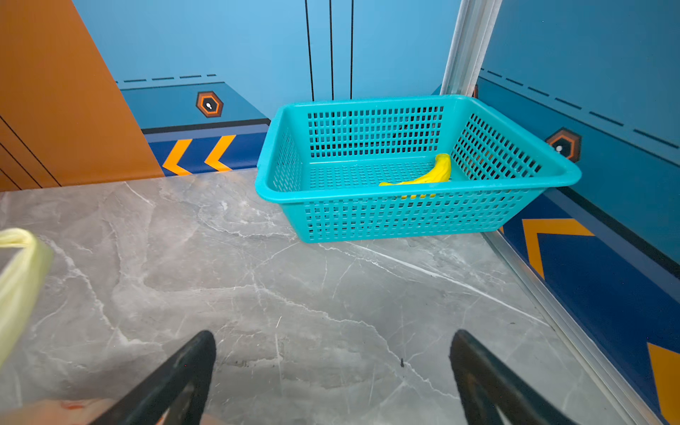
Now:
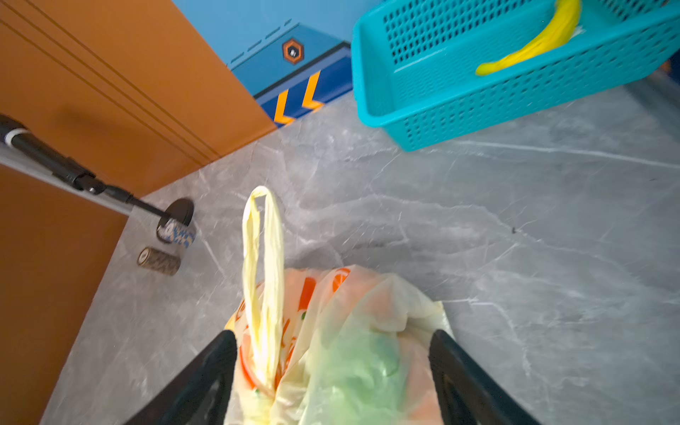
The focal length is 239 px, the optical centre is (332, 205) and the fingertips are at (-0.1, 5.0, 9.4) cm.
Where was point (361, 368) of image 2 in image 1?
out of view
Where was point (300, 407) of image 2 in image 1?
out of view
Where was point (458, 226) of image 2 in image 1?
[344, 348]
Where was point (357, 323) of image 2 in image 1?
out of view
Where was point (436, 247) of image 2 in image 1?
[315, 376]
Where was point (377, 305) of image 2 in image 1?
out of view
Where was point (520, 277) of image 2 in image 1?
out of view
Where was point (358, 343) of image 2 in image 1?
out of view
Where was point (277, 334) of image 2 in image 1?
out of view
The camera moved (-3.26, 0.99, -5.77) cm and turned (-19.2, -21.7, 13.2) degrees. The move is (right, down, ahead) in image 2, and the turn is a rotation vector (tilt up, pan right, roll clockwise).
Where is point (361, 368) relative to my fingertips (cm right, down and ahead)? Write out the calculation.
Same point in image 1: out of view, so can't triangulate
Depth by eye ≈ 17.4 cm
Right of the camera ≈ 2.1 cm
Down from the camera ≈ 11.1 cm
Offset = (right, down, depth) - fingertips = (2.1, 11.1, 17.4) - (-0.1, 5.0, 9.4) = (2.2, 6.1, 8.0) cm
Would closing now pinch that exact spot? no
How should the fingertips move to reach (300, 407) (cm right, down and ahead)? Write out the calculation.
Same point in image 1: out of view, so can't triangulate
Depth by eye ≈ 17.0 cm
Right of the camera ≈ -2.3 cm
Down from the camera ≈ 13.5 cm
Offset = (right, down, depth) - fingertips = (-2.3, 13.5, 17.0) - (-0.1, 5.0, 9.4) = (-2.2, 8.5, 7.6) cm
Would closing now pinch that exact spot? no
